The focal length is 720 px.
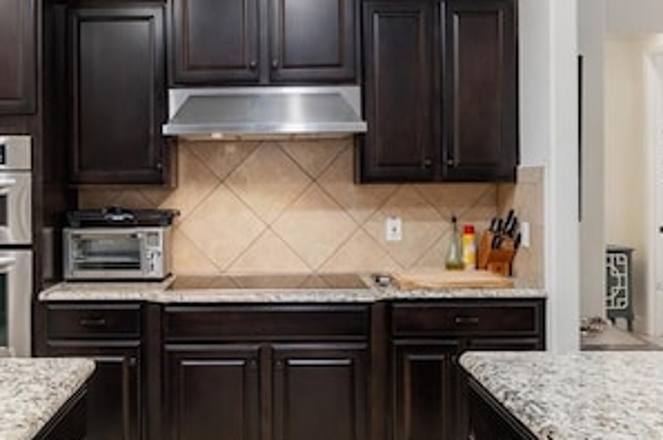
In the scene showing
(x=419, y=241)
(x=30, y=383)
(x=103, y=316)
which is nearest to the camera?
(x=30, y=383)

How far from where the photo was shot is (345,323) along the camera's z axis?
321 centimetres

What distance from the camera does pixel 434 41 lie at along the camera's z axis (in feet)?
11.6

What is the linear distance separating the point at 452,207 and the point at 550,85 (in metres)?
0.93

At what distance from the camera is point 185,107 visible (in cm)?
331

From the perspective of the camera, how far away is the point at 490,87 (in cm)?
358

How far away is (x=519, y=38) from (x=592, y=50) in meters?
0.72

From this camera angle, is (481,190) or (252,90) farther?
(481,190)

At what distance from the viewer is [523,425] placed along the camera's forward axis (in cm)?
163

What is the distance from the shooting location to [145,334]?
316cm

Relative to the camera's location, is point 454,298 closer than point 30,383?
No

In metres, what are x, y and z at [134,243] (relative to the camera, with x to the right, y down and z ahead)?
(-0.95, 0.11, 3.38)

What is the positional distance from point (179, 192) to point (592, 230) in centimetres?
233

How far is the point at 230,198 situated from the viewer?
382 cm

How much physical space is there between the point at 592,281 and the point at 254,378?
2.10 meters

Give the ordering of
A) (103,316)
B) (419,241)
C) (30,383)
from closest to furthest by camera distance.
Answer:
(30,383) → (103,316) → (419,241)

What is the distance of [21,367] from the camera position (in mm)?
1828

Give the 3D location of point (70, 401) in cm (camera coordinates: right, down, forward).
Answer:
(-66, 46, 179)

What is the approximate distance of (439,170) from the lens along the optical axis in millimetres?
3602

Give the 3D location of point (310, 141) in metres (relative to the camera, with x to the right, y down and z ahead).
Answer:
(-0.12, -0.43, 3.82)

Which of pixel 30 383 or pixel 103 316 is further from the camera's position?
pixel 103 316

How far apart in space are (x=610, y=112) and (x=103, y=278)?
504 cm

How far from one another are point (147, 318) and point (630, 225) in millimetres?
4980
